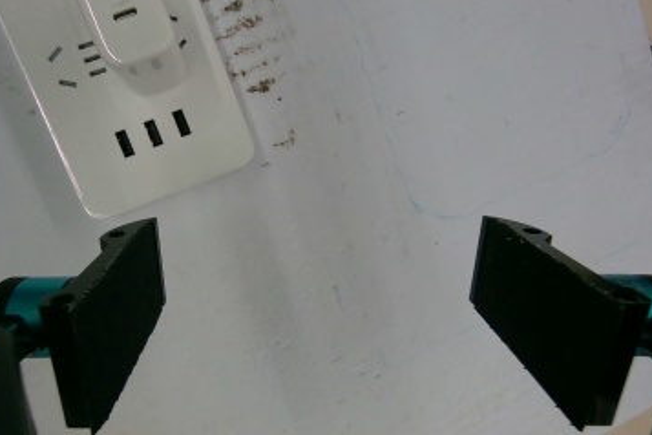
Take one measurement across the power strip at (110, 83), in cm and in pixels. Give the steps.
Physical size ≈ 8.4 cm
Edge pixels: (41, 110), (213, 44)
Size in pixels = √((213 − 41)² + (110 − 44)²) = 184 px
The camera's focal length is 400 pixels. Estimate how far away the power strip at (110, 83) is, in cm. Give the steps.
Distance from the camera = focal length × physical size ÷ size in pixels = 400 × 8.4 ÷ 184 = 18.3 cm
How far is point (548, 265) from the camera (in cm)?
7.7
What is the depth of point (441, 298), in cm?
24.8
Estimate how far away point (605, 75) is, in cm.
26.1
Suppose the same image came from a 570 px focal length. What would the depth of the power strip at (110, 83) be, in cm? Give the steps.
Distance from the camera = focal length × physical size ÷ size in pixels = 570 × 8.4 ÷ 184 = 26.0 cm
